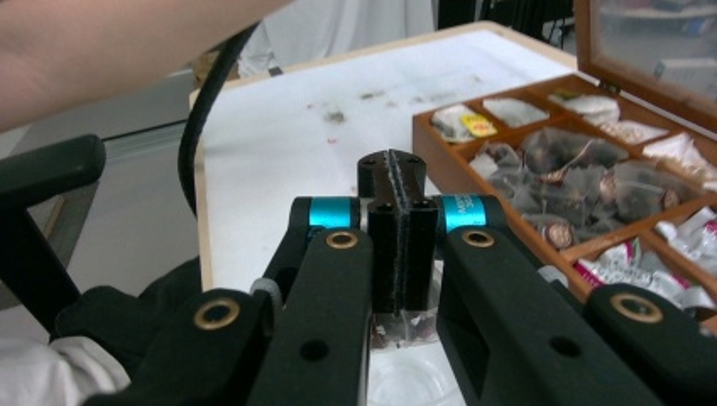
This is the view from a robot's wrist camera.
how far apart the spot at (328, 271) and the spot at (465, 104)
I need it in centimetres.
I'd say 33 cm.

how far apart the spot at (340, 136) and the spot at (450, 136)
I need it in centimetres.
I'd say 15 cm.

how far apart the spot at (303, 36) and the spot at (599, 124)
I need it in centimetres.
I'd say 162 cm.

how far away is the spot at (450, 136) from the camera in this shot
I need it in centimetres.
Close to 33 cm.

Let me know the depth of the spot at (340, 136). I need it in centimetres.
It's about 43 cm away.

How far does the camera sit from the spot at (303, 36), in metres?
1.71 m from the camera.

